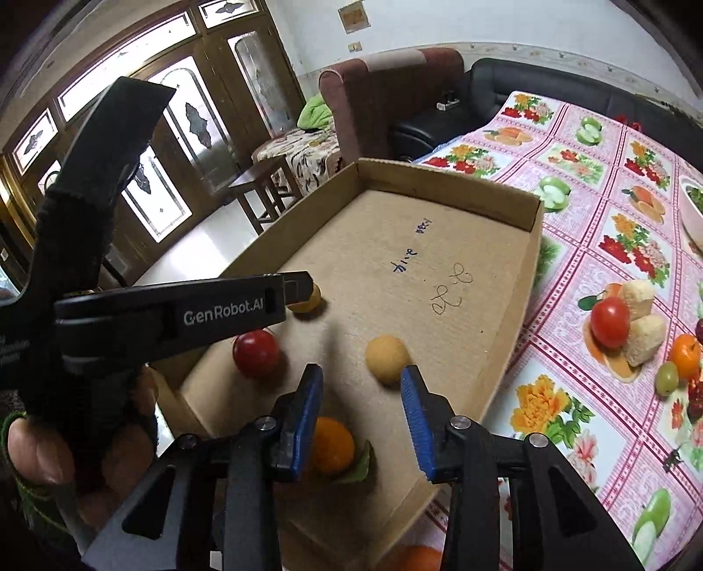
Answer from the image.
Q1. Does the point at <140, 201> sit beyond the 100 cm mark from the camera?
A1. yes

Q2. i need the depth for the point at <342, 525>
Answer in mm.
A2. The z-distance from the camera to the point at <342, 525> is 110 mm.

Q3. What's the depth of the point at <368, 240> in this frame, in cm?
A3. Measured from the camera, the point at <368, 240> is 24.2 cm away.

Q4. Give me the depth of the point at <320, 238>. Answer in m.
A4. The z-distance from the camera to the point at <320, 238> is 0.260 m.

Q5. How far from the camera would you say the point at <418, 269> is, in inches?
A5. The point at <418, 269> sits 8.1 in from the camera.

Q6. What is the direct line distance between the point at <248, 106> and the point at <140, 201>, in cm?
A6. From the point at <248, 106> to the point at <140, 201> it is 150.4 cm.

